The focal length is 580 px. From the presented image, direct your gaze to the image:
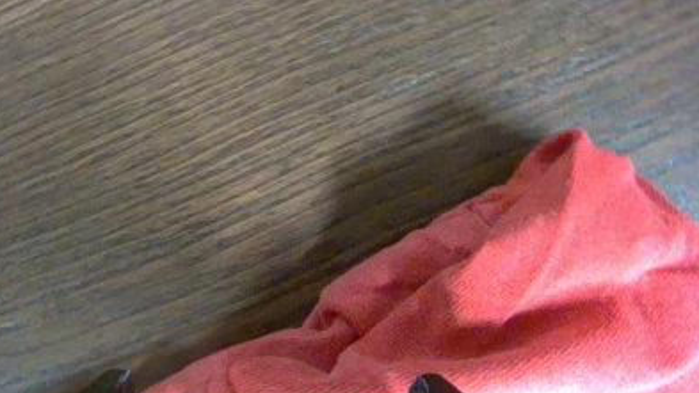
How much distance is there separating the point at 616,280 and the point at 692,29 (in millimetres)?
71

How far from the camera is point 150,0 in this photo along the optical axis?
141mm

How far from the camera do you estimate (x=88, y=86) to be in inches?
5.52

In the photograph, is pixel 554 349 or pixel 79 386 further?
pixel 79 386

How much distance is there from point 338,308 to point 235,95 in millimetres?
59

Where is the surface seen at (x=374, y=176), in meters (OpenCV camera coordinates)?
(0.006, -0.005, 0.147)

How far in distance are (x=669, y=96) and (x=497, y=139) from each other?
0.141 ft

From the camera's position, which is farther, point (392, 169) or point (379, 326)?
point (392, 169)

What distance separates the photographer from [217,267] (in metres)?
0.145

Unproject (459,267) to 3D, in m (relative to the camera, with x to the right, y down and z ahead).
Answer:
(0.021, 0.014, 0.120)

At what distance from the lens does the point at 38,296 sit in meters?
0.141

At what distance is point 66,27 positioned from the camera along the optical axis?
139 mm

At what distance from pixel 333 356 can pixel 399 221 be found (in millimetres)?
38

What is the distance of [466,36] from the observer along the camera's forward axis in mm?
148

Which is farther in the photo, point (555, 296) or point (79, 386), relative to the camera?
point (79, 386)

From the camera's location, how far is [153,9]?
5.55 inches

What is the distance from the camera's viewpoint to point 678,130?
15.3cm

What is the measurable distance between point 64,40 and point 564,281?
0.130m

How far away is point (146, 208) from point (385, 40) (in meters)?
0.074

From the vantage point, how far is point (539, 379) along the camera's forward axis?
0.120 meters

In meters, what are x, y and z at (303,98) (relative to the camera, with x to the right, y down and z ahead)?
(-0.012, -0.025, 0.145)
